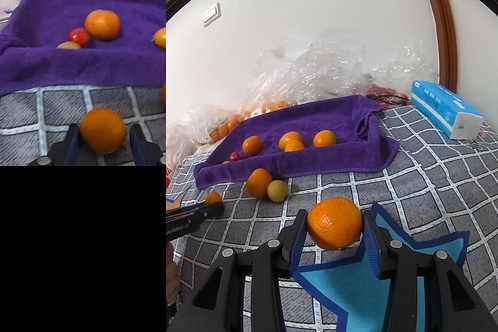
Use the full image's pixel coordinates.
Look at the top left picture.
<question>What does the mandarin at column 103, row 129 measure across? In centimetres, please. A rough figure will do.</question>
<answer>3</answer>
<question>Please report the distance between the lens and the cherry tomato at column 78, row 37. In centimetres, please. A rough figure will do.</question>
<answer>17</answer>
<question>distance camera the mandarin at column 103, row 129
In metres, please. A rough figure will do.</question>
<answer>0.10</answer>
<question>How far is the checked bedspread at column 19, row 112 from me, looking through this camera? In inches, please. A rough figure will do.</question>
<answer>5</answer>
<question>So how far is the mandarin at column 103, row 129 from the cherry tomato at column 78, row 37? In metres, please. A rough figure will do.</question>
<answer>0.10</answer>
